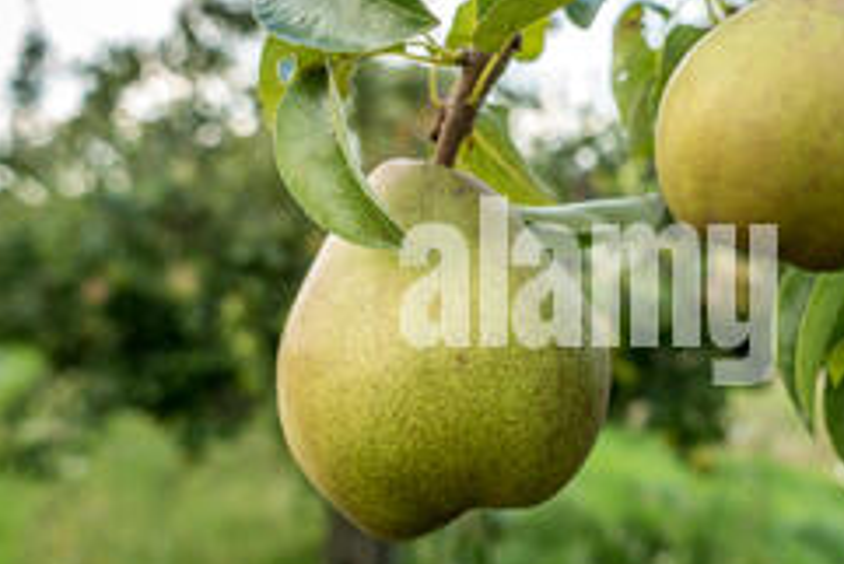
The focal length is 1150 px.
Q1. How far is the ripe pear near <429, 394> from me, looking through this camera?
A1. 27.1 cm.

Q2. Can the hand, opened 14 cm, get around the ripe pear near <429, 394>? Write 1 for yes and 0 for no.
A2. 1

